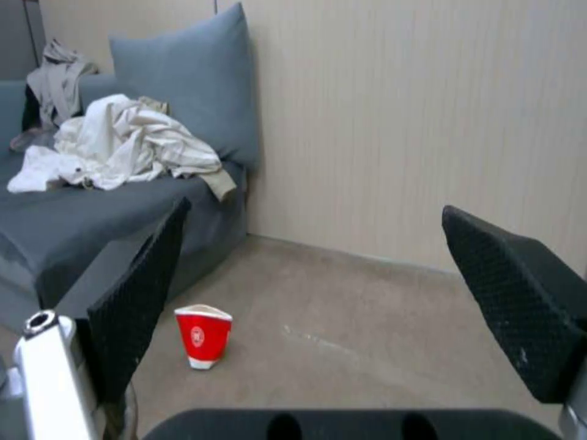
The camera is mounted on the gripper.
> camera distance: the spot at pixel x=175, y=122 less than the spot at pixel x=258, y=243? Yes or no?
yes
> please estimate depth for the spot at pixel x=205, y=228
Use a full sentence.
As far as I can tell, the spot at pixel x=205, y=228 is 38.9 inches from the camera.
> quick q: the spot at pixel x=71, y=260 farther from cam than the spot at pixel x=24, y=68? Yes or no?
no
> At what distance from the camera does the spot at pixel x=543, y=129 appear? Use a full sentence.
The distance from the camera to the spot at pixel x=543, y=129 is 32.7 inches.
